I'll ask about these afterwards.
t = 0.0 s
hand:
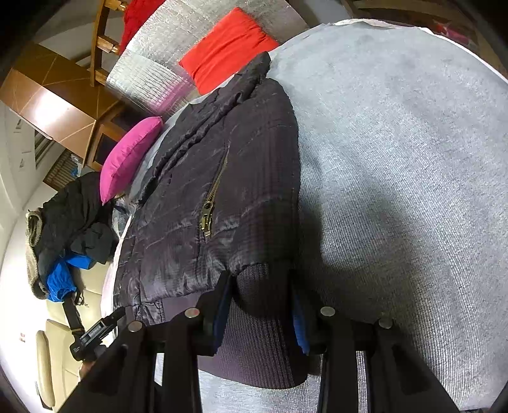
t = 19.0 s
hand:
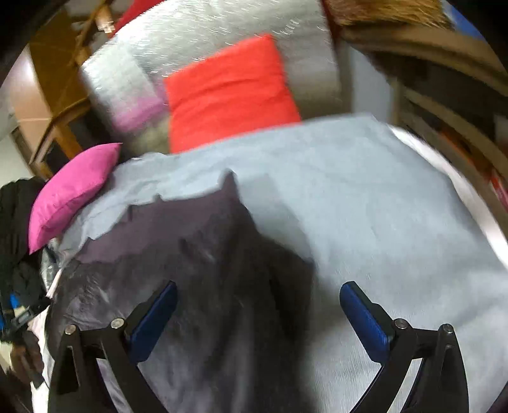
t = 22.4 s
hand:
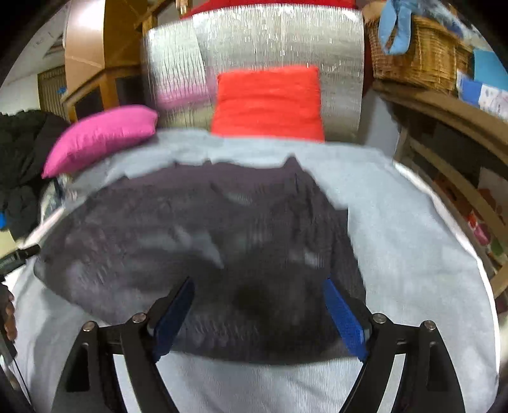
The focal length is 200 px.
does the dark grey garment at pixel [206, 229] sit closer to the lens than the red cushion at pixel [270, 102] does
Yes.
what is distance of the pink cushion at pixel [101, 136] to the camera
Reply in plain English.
About 34.8 cm.
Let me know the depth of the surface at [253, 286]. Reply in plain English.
Maybe 16.1 cm.
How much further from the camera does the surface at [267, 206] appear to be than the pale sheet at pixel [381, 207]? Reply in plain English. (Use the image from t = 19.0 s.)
5.3 cm behind.
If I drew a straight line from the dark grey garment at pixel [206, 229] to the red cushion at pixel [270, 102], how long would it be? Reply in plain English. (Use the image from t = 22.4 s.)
They're about 53.8 cm apart.
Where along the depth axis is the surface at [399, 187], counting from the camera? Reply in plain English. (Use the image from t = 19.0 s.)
The depth is 20.6 cm.
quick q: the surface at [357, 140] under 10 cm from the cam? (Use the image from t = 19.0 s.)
No.
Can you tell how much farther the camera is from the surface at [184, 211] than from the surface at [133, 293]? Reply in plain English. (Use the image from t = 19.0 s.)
Roughly 8.9 cm farther from the camera.
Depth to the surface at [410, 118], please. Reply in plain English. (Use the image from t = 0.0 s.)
9.3 cm, roughly.
